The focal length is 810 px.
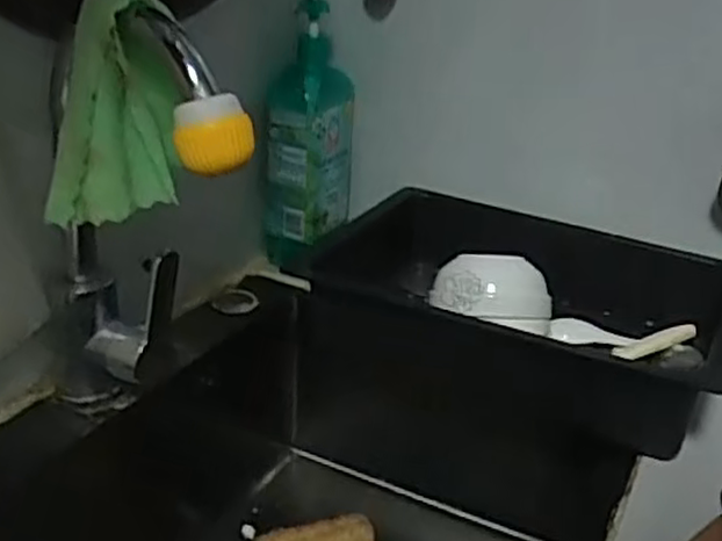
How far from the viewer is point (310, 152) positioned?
81.5 centimetres

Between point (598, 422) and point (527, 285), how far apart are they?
0.147 m

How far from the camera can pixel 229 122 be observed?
0.470m

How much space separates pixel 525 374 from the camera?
58.6 cm

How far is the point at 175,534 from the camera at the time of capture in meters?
0.768

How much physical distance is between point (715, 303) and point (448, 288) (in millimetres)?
261

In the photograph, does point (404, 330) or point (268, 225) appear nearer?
point (404, 330)

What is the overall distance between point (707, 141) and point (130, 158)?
821 mm

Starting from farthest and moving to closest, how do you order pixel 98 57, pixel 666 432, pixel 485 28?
pixel 485 28
pixel 666 432
pixel 98 57

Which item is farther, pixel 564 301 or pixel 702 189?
pixel 702 189

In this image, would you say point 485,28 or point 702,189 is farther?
point 702,189

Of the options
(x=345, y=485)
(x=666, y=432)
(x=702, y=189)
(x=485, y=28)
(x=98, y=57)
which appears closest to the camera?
(x=98, y=57)

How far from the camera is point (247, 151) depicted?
48.5 centimetres

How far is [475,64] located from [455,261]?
226mm

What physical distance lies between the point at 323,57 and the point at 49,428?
0.423 meters

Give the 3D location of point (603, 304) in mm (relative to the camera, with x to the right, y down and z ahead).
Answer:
(230, 33, 760)

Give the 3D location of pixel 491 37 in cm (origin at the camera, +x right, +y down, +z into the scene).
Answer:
(12.3, -22.0, 74.4)

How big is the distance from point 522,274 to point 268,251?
0.296 metres

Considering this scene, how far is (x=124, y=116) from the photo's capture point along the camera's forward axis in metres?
0.521

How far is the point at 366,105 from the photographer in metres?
0.862

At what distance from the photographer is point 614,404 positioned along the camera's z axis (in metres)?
0.584

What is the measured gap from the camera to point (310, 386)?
0.865 metres

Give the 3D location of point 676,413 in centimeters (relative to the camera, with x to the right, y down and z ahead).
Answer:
(23.2, 10.6, 58.9)
